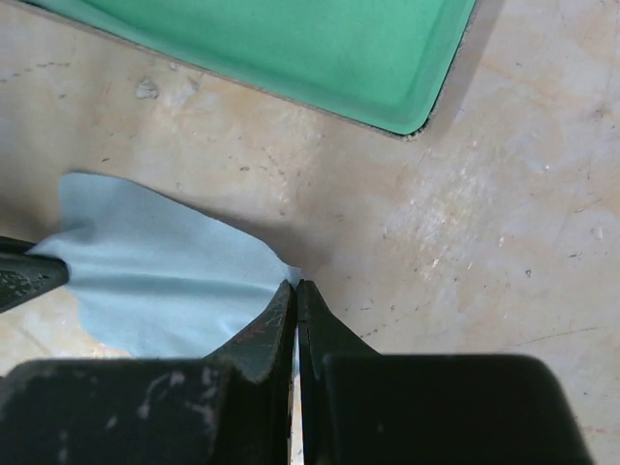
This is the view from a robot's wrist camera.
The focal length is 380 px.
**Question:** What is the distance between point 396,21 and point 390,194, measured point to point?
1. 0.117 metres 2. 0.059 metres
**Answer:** 2

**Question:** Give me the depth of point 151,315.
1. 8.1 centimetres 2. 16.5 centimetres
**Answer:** 2

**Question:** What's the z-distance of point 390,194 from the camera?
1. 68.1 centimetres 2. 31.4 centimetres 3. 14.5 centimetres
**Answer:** 3

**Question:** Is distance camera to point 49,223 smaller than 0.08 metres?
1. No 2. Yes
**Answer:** 1

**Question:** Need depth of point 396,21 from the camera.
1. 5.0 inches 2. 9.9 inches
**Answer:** 1

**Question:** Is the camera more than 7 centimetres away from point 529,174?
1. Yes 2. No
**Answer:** 1

